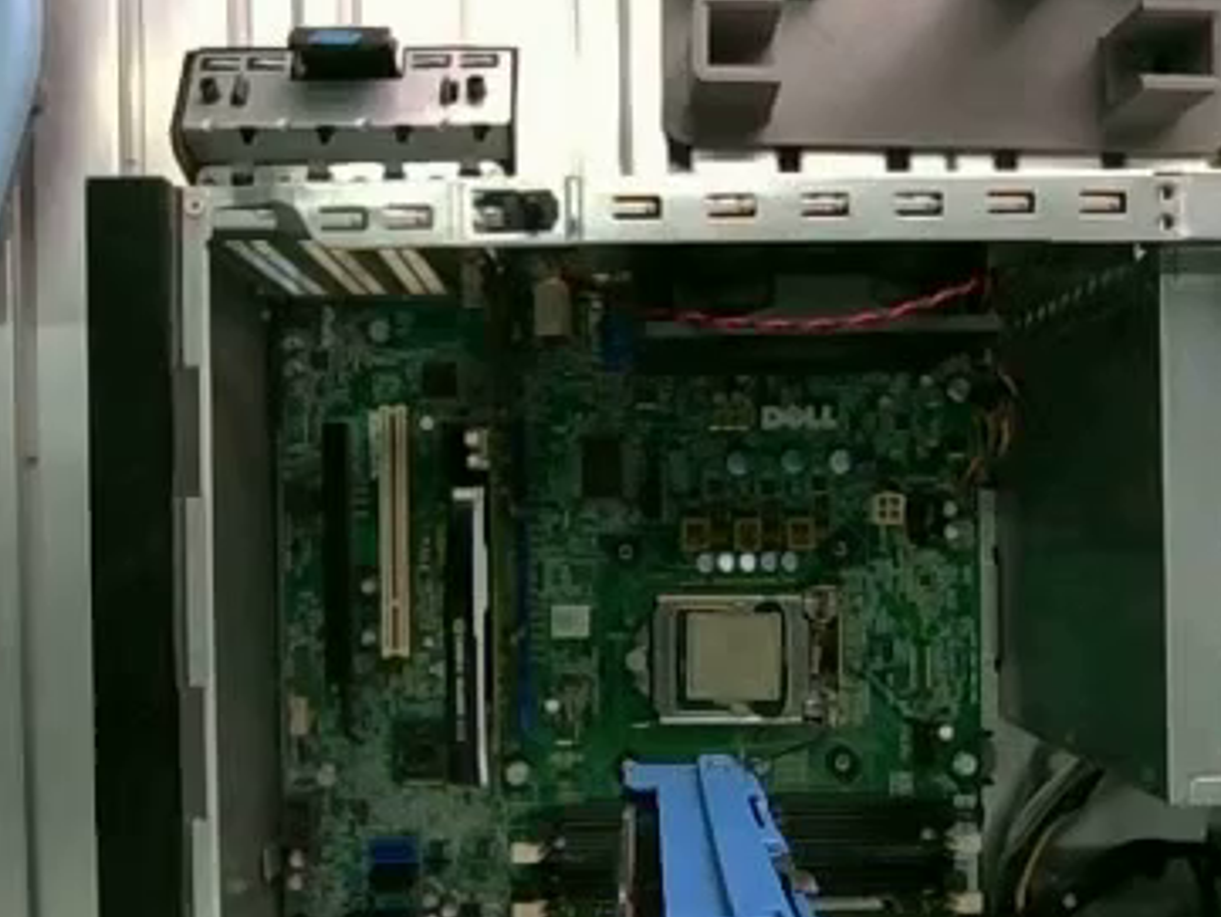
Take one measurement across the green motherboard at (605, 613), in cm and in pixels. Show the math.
Real span ≈ 24.5 cm
Opposite edges: (286, 603), (989, 626)
Span in the image = √((989 − 286)² + (626 − 603)²) = 703 px
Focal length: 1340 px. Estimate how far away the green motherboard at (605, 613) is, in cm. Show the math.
Depth = focal length × real span ÷ span in the image = 1340 × 24.5 ÷ 703 = 46.7 cm
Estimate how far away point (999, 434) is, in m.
0.467
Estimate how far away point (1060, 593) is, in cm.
41.3
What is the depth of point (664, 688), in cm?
46.0
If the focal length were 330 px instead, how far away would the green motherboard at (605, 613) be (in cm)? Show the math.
Depth = focal length × real span ÷ span in the image = 330 × 24.5 ÷ 703 = 11.5 cm
